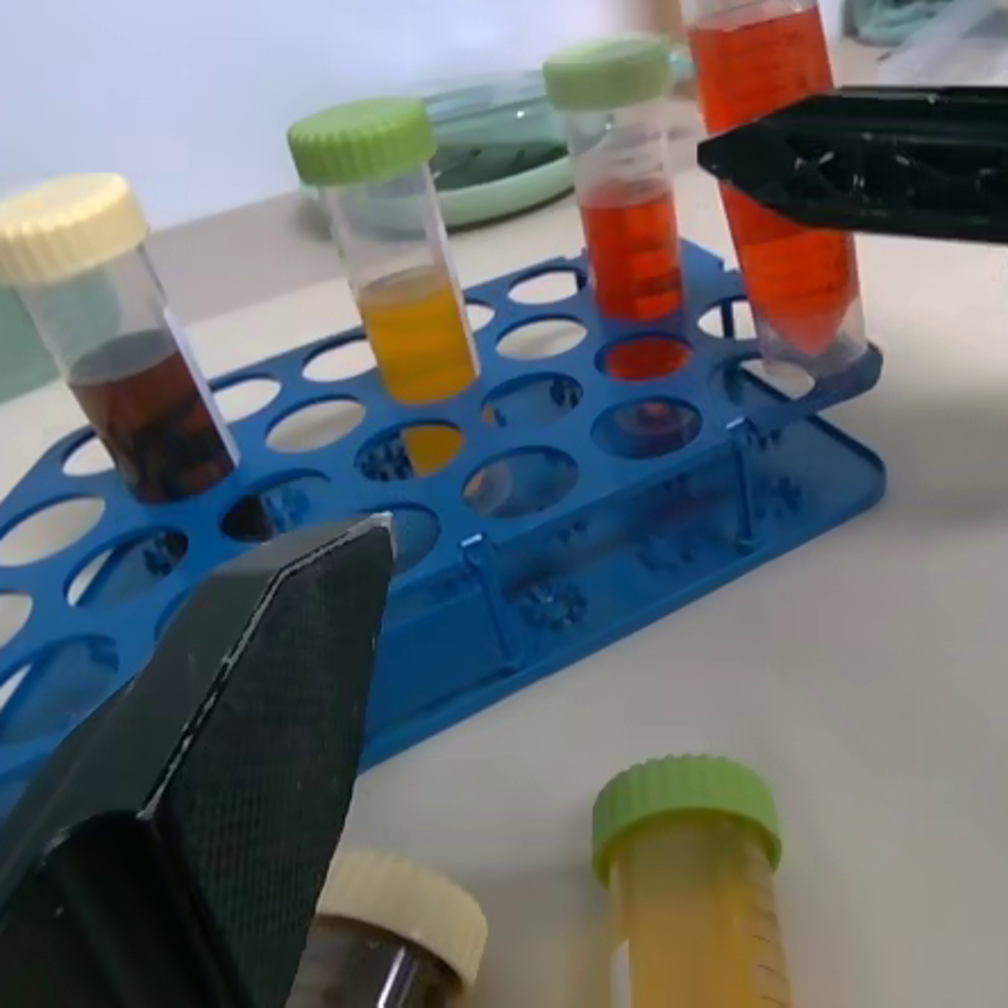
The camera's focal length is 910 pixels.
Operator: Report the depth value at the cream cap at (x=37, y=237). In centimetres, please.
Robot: roughly 18.5 cm
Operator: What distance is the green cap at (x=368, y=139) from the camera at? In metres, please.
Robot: roughly 0.208 m
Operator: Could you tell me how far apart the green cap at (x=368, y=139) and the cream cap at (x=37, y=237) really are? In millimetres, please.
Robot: roughly 72 mm
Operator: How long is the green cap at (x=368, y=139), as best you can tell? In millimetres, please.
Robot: roughly 34 mm
